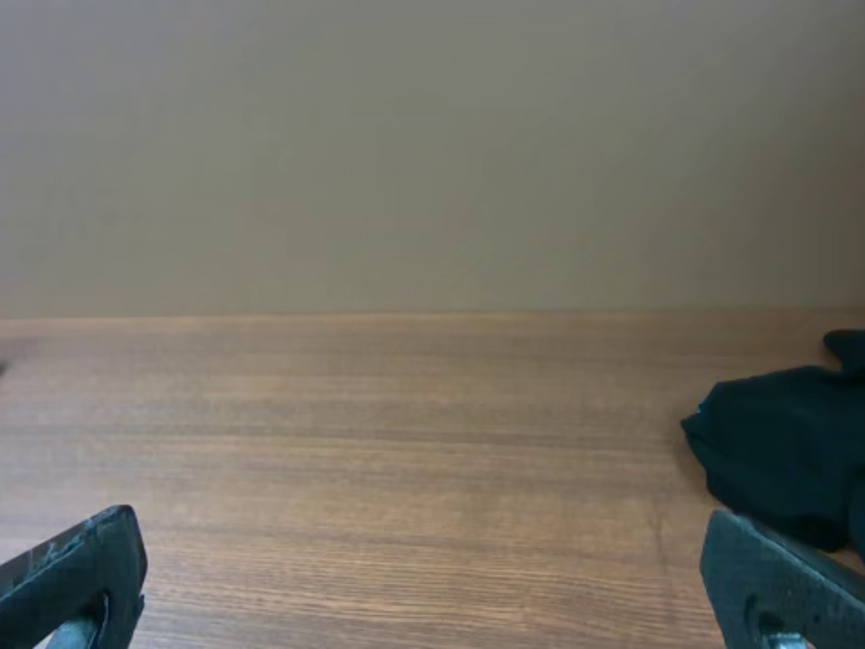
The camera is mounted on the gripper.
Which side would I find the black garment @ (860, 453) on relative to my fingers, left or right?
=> Right.
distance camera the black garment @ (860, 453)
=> 34.8 centimetres.
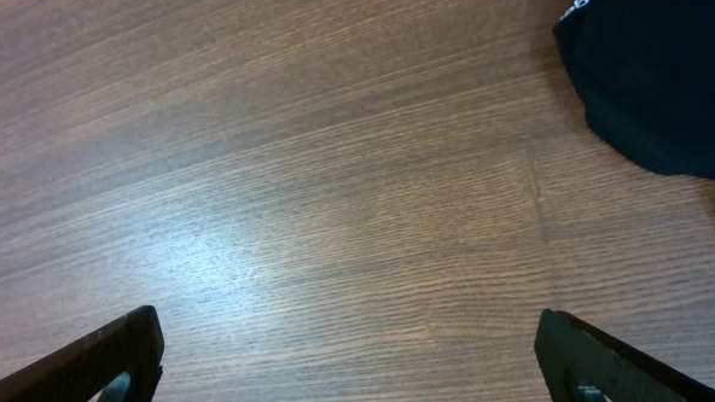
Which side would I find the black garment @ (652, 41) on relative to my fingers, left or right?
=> Right.
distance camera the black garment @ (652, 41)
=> 20.0 centimetres.
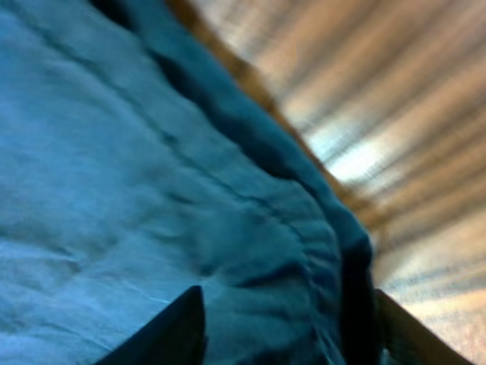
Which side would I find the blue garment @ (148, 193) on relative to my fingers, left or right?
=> Left.
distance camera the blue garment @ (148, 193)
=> 8.3 centimetres.
